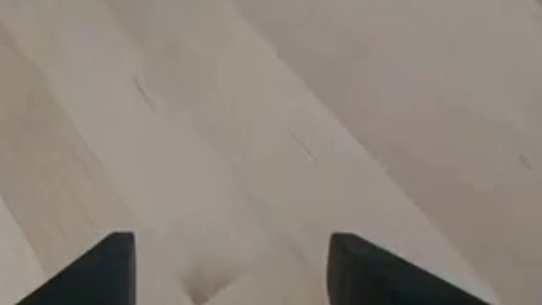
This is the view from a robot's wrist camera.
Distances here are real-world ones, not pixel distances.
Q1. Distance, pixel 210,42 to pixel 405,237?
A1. 12.0 centimetres

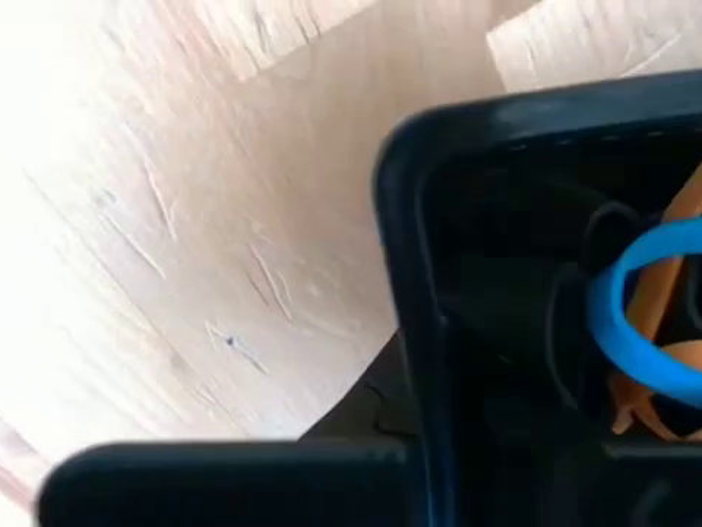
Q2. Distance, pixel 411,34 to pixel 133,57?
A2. 5.3 centimetres

